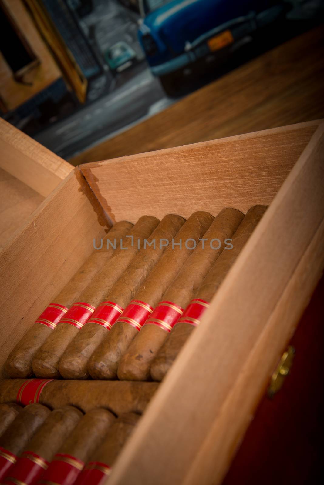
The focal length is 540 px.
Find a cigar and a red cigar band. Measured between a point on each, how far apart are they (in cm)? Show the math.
Cigar: at (204, 295), depth ~ 26.9 cm
Red cigar band: at (136, 314), depth ~ 29.0 cm
Offset in the image plane ~ 3.7 cm
Depth offset = 29.0 - 26.9 = 2.1 cm
Distance = sqrt(offset in the image plane**2 + depth offset**2) = sqrt(3.7**2 + 2.1**2) = 4.3 cm
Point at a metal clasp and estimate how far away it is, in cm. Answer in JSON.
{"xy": [281, 371], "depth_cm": 23.6}
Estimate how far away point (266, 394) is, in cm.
23.7
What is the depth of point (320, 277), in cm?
26.9
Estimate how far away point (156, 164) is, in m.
0.321
